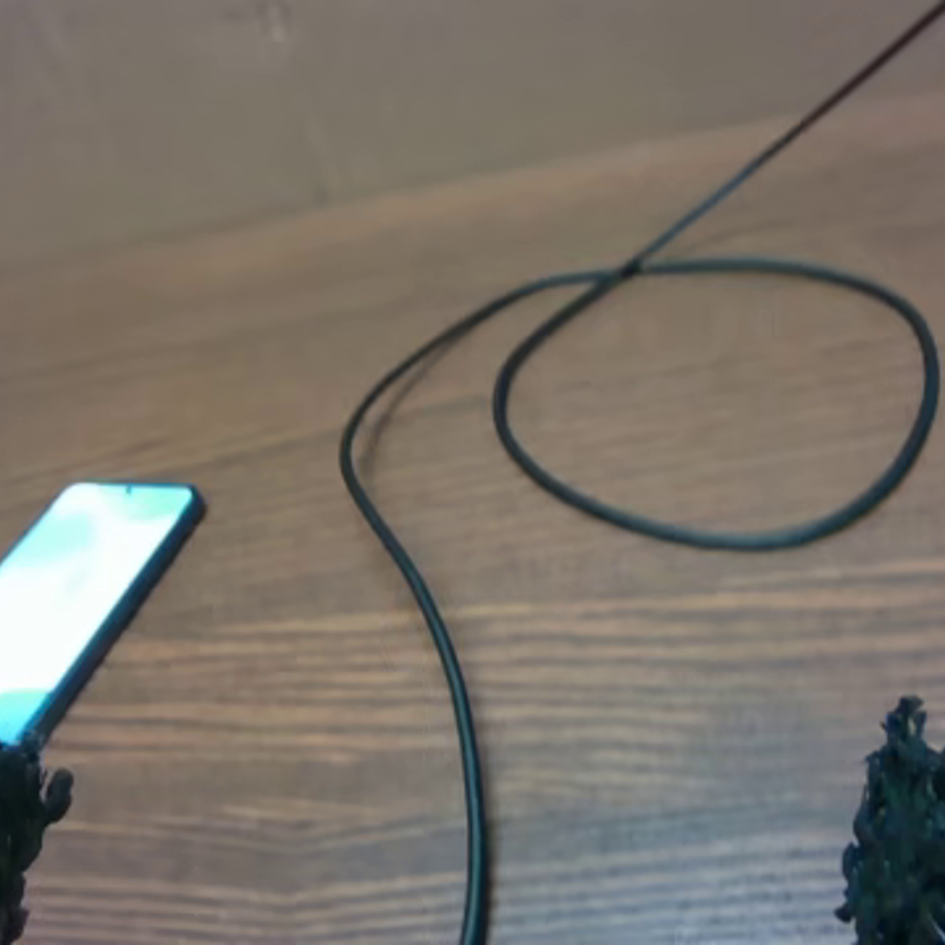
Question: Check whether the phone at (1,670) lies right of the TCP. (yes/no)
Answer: no

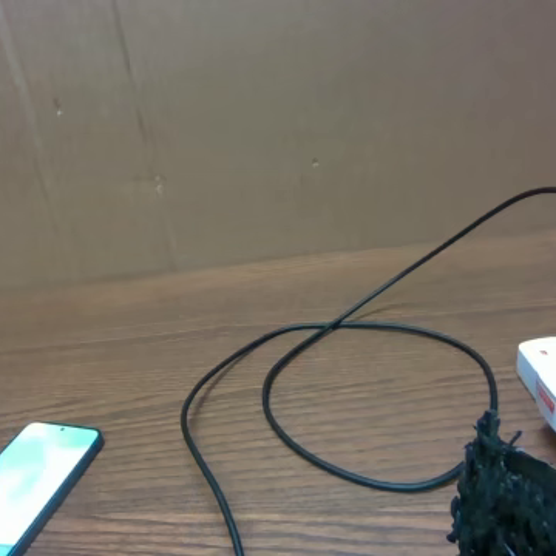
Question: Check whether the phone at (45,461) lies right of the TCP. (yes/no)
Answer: no

